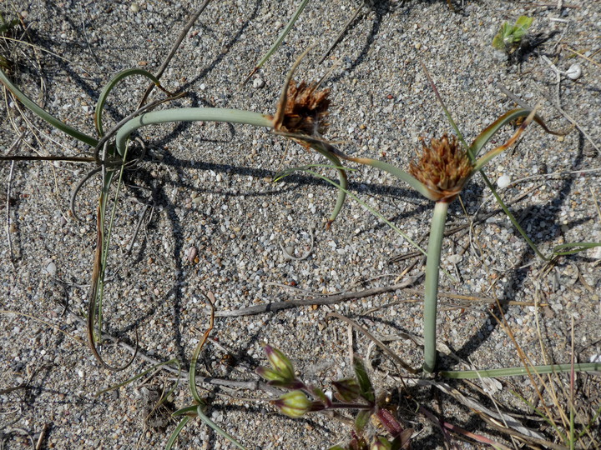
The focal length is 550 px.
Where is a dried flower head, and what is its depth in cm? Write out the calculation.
Pixel: (442, 167)
Opposite edges: (442, 136), (443, 201)
Apparent span = √((443 − 442)² + (201 − 136)²) = 65 px
Physical span ≈ 1.7 cm
Distance from the camera = focal length × physical span ÷ apparent span = 550 × 1.7 ÷ 65 = 14.4 cm
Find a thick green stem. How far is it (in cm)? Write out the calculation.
Pixel: (433, 283)
Opposite edges: (426, 372), (438, 202)
Apparent span = √((438 − 426)² + (372 − 202)²) = 170 px
Physical span ≈ 4.7 cm
Distance from the camera = focal length × physical span ÷ apparent span = 550 × 4.7 ÷ 170 = 15.2 cm
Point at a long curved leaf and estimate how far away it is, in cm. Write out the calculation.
Pixel: (502, 123)
Opposite edges: (469, 147), (537, 116)
Apparent span = √((537 − 469)² + (147 − 116)²) = 75 px
Physical span ≈ 2.0 cm
Distance from the camera = focal length × physical span ÷ apparent span = 550 × 2.0 ÷ 75 = 14.7 cm
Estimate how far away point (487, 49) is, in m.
0.209
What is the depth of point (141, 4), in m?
0.225
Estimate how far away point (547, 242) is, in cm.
19.3
